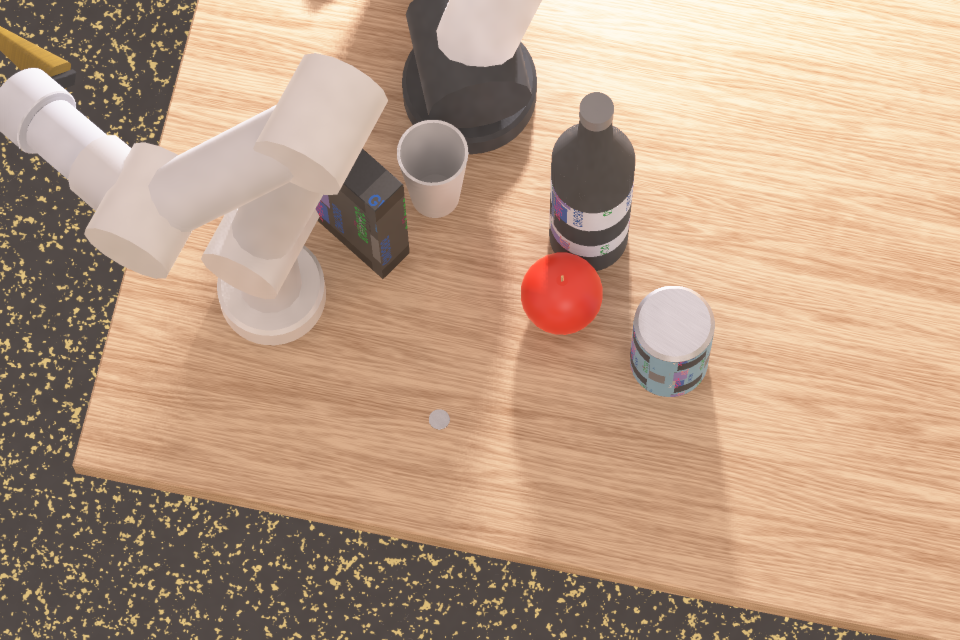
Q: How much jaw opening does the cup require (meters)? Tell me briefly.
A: Somewhere near 0.06 m.
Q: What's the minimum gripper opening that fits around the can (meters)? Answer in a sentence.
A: My estimate is 0.07 m.
